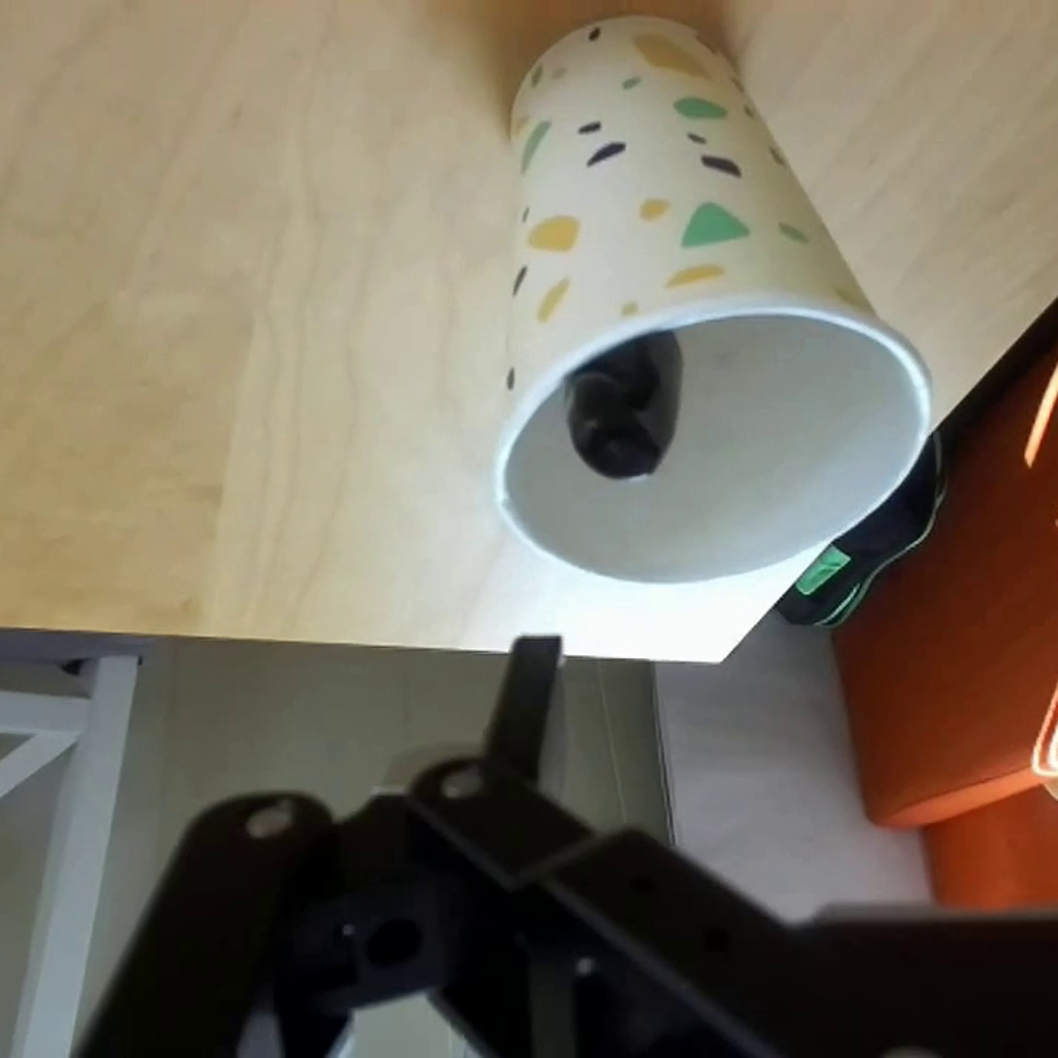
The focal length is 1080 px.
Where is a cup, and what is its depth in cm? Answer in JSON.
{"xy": [664, 221], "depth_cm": 19.5}
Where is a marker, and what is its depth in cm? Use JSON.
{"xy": [616, 419], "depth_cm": 17.1}
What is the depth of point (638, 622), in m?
0.48
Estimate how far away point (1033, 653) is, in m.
1.10
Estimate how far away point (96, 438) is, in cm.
32.5
